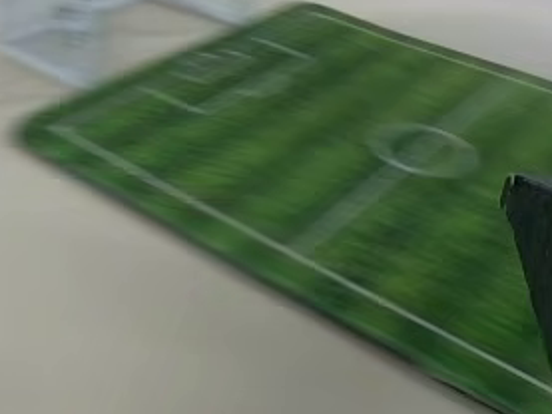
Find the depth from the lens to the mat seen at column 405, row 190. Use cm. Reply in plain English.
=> Close to 27.2 centimetres.
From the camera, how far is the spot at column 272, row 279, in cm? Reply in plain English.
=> Roughly 22.7 centimetres from the viewpoint.
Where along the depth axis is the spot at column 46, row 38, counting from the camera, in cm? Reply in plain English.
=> Depth: 34.1 centimetres.
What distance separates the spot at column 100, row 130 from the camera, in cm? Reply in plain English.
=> It's roughly 28.3 centimetres from the lens.
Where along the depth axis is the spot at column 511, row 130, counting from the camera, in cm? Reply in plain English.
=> Roughly 31.6 centimetres.
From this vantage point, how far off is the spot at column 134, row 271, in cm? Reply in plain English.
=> Roughly 22.7 centimetres.
